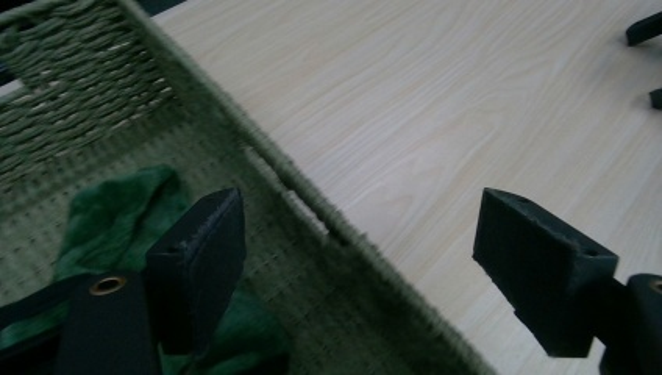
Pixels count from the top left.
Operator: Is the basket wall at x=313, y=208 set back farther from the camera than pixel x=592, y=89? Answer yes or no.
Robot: no
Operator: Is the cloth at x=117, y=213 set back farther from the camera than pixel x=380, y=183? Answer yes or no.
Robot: no
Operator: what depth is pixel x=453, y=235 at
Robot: 26 centimetres
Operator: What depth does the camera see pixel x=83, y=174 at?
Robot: 28 centimetres
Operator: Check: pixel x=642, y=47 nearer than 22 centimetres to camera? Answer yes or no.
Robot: no
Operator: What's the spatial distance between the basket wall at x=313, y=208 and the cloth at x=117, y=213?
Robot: 17 centimetres
